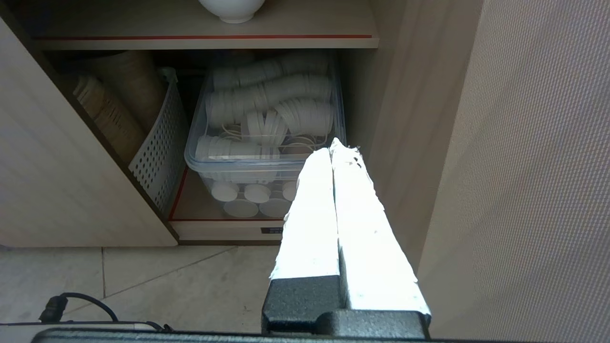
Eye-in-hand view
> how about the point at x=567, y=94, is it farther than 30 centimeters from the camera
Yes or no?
no
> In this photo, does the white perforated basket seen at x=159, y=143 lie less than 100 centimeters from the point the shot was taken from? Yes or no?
yes
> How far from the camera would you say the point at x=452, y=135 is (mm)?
about 243 millimeters
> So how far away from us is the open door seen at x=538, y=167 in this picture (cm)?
about 16.4 centimeters
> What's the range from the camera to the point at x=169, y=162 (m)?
about 0.744 meters
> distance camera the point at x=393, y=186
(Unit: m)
about 0.385 meters
